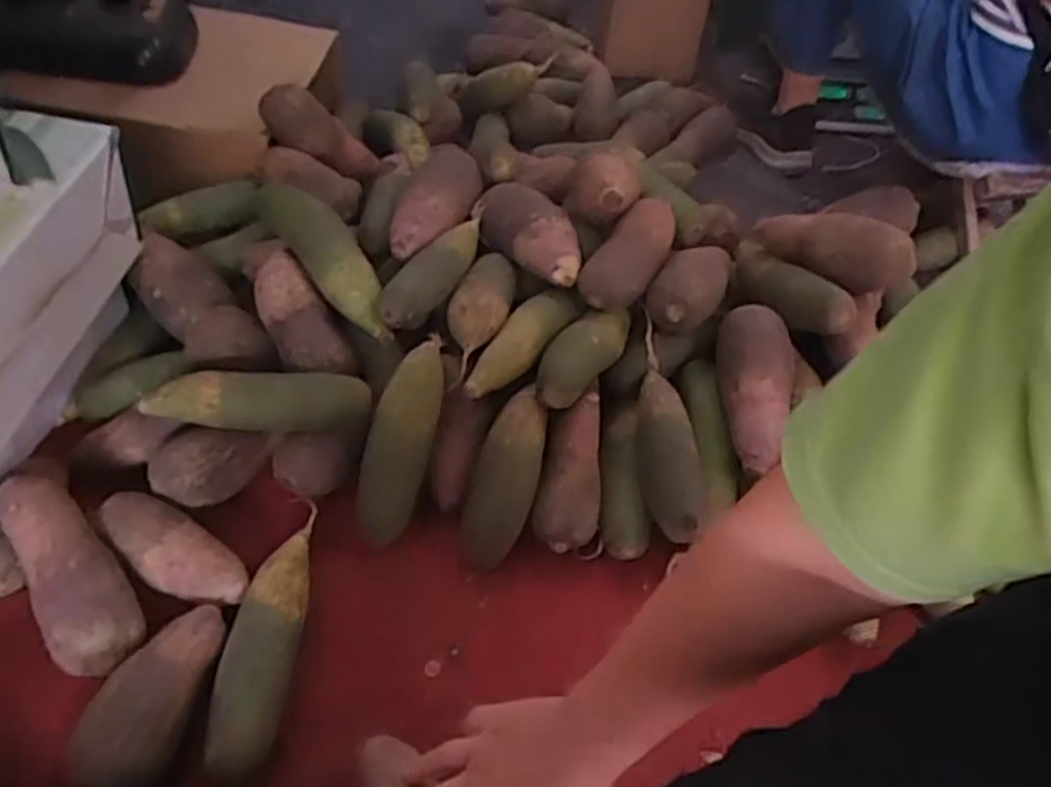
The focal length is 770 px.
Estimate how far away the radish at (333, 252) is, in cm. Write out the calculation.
Opposite edges: (269, 182), (392, 337)
True size ≈ 20.4 cm
Size in pixels = sqrt((392 - 269)^2 + (337 - 182)^2) = 198 px
Distance = focal length * true size / size in pixels = 770 * 20.4 / 198 = 79.3 cm
